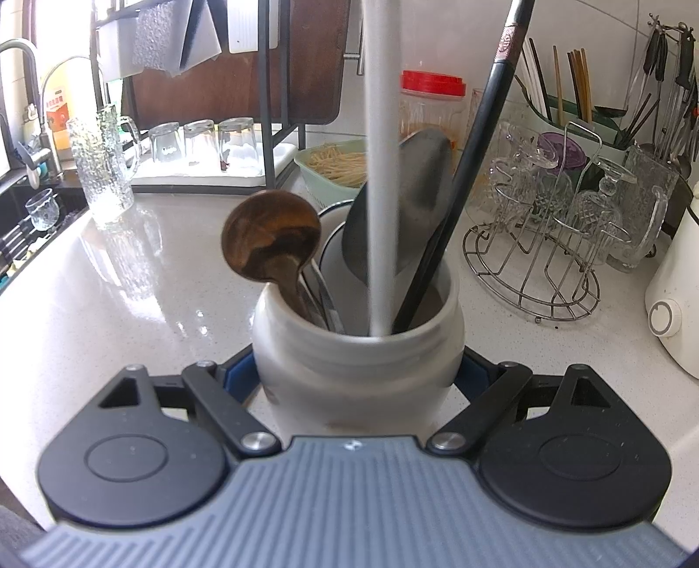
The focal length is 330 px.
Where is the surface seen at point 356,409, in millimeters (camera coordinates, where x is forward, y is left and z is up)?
(82, 0, -37)

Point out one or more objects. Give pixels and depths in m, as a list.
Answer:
- crock (358,354): 0.079 m

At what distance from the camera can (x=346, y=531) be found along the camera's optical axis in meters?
0.036

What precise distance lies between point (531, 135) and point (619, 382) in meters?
0.311

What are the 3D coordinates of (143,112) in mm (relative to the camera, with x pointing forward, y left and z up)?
(402, 351, 266)

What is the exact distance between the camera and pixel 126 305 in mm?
255

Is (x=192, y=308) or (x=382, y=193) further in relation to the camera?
(x=192, y=308)

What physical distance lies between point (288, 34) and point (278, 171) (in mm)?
196

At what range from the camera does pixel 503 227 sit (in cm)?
36.9

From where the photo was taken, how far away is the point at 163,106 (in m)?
0.401

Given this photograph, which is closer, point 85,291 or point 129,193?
point 85,291

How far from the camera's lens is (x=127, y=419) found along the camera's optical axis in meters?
0.053

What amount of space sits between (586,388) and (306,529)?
0.080m

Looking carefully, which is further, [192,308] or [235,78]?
[235,78]

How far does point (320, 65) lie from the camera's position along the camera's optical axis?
375 mm

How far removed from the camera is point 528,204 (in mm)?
306

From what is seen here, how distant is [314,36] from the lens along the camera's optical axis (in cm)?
35.7

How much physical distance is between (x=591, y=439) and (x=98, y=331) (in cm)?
34.0
